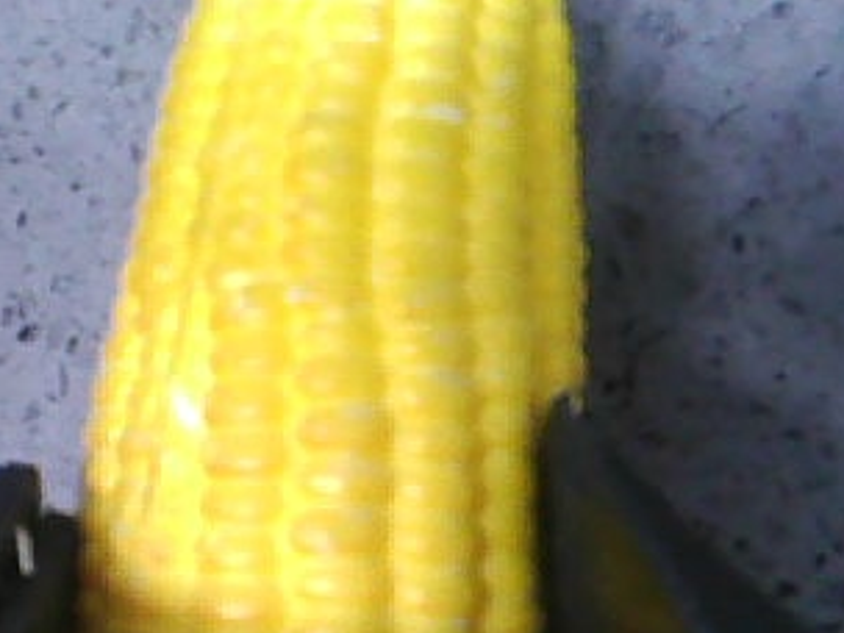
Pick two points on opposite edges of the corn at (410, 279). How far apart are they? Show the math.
True size ≈ 4.1 cm
Endpoints: (123, 279), (578, 279)
Size in the image = 578 − 123 = 455 px
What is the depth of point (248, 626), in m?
0.097
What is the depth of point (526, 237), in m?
0.120
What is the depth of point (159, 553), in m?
0.100
